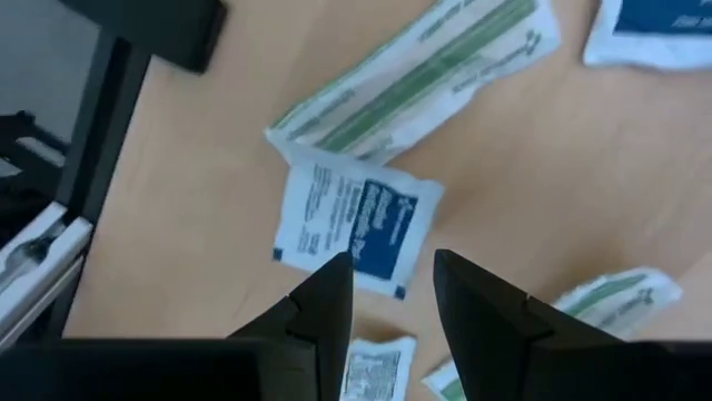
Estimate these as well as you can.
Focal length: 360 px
**Question:** Along the approach vector, what's the offset from the TCP to the green-striped wrapper near (417, 71) in cm? Format: JSON
**Answer:** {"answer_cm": 2.0}

**Question:** The green-striped wrapper near (417, 71) is the target. How far do I shift sideways and vertically to align in cm? Format: JSON Use signs: + is right and down.
**Answer:** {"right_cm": 0.8, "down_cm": -5.5}

**Question:** Distance and direction, both horizontal and vertical, from the gripper's aim to the white-and-blue packet near (356, 217) in cm? Format: JSON Use signs: + is right and down.
**Answer:** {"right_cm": -1.1, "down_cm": -0.7}

**Question:** Camera-to-white-and-blue packet near (356, 217) range in cm? Format: JSON
**Answer:** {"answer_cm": 12.6}

